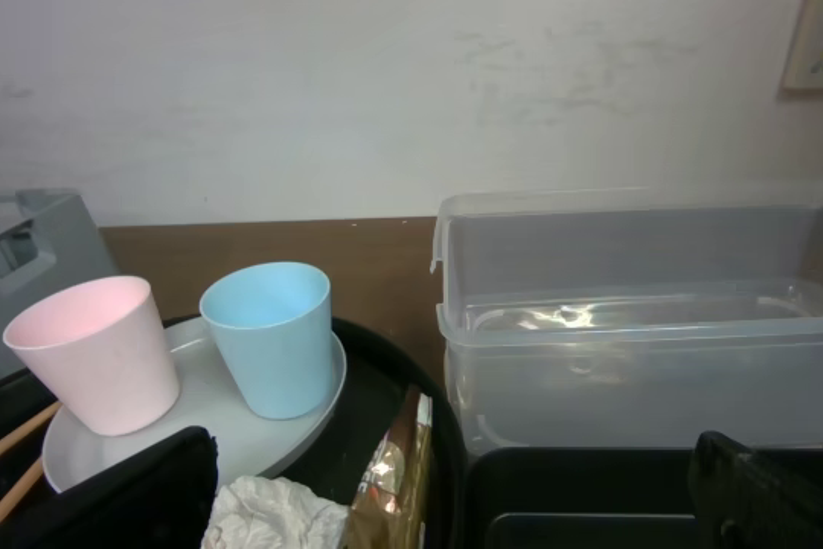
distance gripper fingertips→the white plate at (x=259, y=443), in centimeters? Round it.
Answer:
26 cm
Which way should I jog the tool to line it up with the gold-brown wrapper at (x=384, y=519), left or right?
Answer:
left
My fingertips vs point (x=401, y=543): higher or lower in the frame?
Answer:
higher
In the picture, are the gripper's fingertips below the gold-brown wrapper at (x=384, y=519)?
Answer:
no
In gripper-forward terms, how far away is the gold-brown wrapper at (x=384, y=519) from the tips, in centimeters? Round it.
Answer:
10 cm
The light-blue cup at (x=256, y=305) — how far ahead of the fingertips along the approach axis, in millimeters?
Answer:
218 mm
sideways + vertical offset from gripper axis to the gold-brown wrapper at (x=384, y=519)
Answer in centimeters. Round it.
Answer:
left: 3 cm and down: 14 cm
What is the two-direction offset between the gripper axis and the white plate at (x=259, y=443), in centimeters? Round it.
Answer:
left: 12 cm and down: 16 cm
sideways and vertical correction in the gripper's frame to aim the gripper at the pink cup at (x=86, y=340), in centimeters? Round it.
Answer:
left: 20 cm and down: 8 cm
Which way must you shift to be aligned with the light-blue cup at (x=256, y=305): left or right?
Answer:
left
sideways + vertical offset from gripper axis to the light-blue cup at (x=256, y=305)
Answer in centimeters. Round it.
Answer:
left: 13 cm and down: 9 cm
